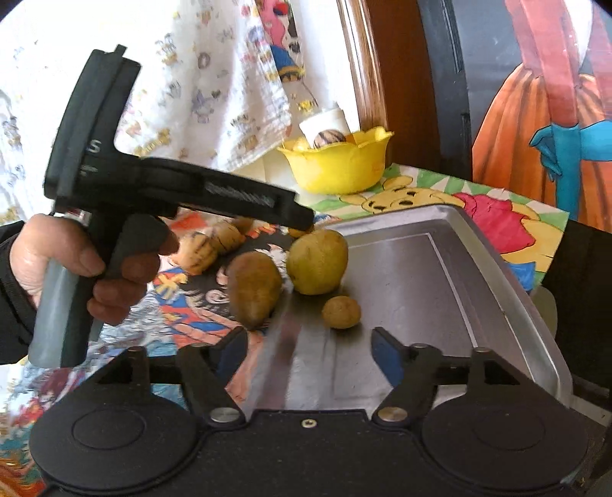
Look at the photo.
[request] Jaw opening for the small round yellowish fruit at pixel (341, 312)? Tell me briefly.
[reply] That'd be about 3.0 centimetres.
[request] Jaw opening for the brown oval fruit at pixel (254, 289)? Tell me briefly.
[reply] That'd be about 4.9 centimetres.
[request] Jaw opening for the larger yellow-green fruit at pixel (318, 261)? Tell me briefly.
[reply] That'd be about 5.8 centimetres.
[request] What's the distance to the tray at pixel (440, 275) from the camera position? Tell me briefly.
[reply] It's roughly 24.5 centimetres from the lens.
